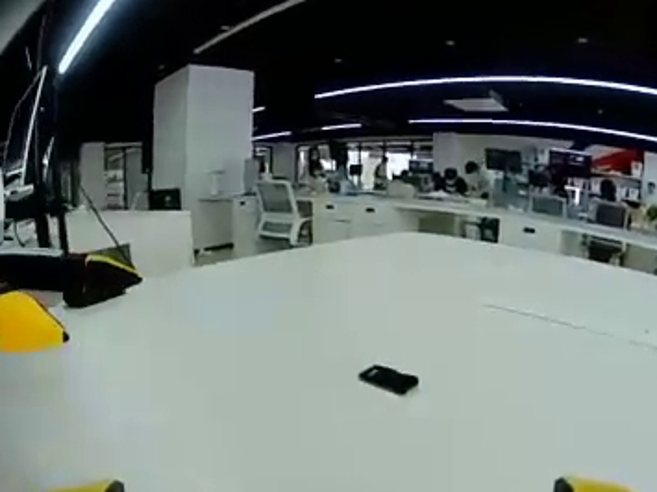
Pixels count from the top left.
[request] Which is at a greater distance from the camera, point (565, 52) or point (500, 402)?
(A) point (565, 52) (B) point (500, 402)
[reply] (A) point (565, 52)
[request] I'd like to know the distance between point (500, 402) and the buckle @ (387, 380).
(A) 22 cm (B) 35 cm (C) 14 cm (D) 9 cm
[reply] (D) 9 cm
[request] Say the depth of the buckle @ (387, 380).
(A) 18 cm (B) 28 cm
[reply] (B) 28 cm
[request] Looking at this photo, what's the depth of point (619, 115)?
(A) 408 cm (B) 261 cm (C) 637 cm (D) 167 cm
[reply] (A) 408 cm
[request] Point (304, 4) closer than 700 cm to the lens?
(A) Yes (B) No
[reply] (A) Yes
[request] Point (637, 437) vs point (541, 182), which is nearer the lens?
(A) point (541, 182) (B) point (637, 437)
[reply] (B) point (637, 437)
